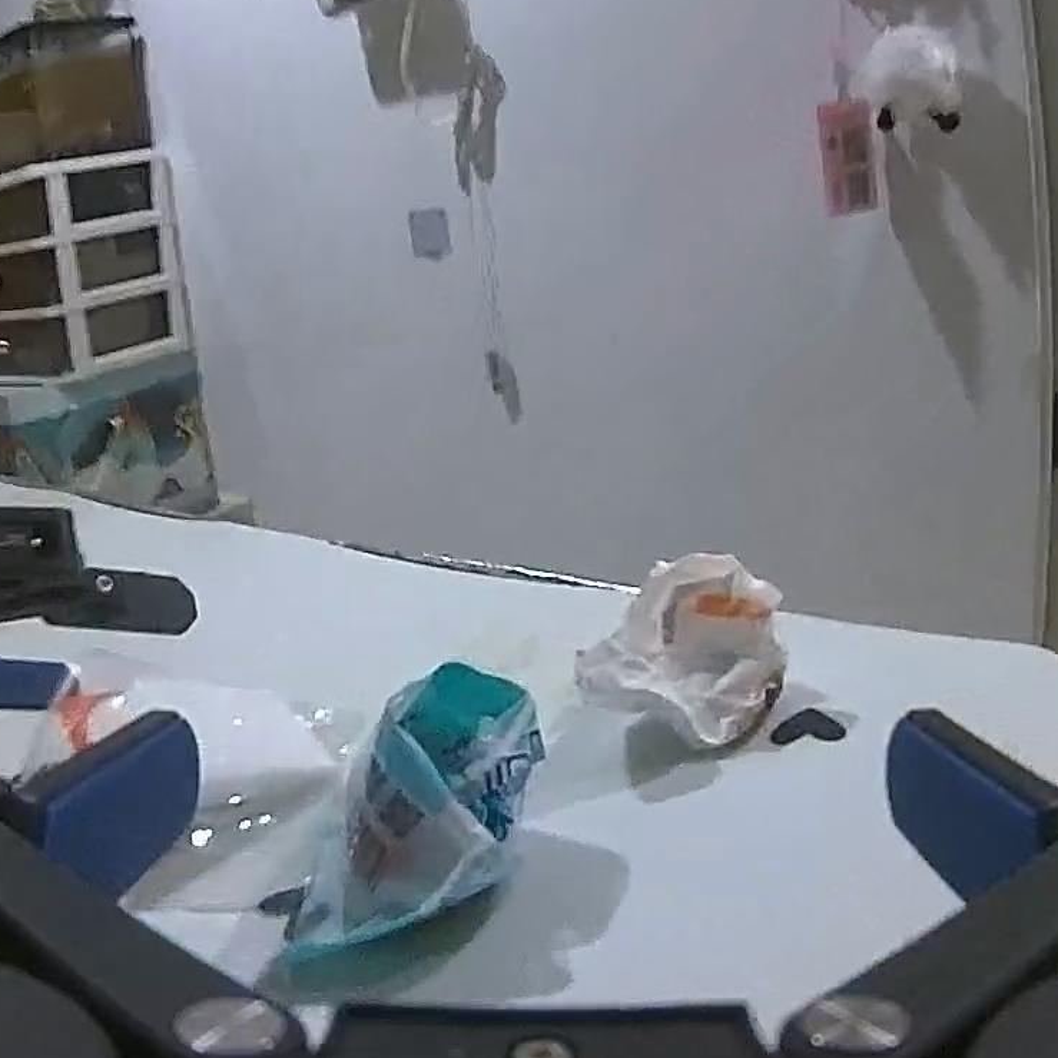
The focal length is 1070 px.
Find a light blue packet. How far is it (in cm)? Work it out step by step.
Position in the image: (437, 785)
Edges: (343, 800), (510, 865)
Apparent span = sqrt((510 - 343)**2 + (865 - 800)**2) = 179 px
True span ~ 5.2 cm
Depth = focal length * true span / apparent span = 1070 * 5.2 / 179 = 31.1 cm
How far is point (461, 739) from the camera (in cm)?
30.8
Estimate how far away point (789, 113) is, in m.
0.929
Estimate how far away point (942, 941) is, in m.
0.066
